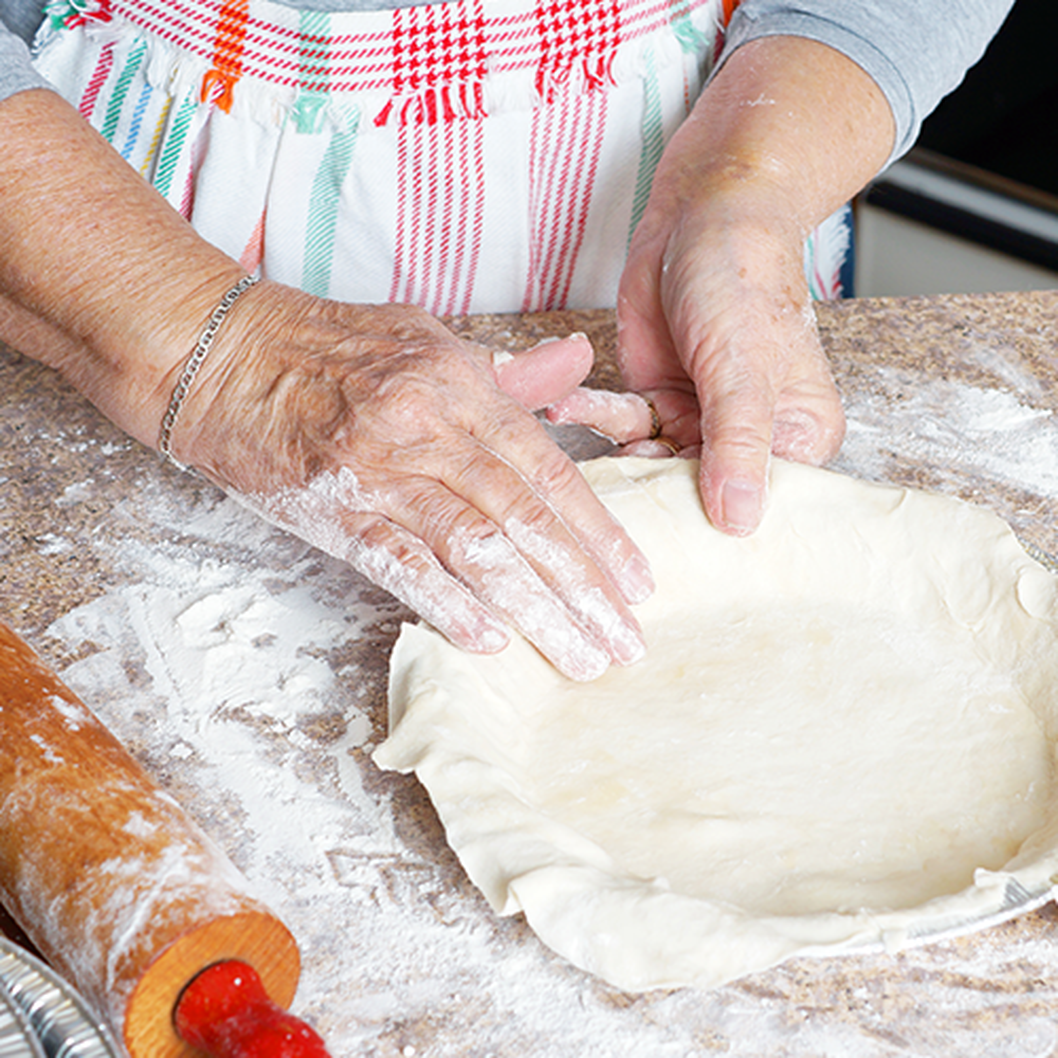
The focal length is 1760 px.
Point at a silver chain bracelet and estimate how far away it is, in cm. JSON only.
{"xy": [195, 367], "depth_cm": 55.7}
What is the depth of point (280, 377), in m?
0.55
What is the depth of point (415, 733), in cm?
49.7
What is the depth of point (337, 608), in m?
0.57
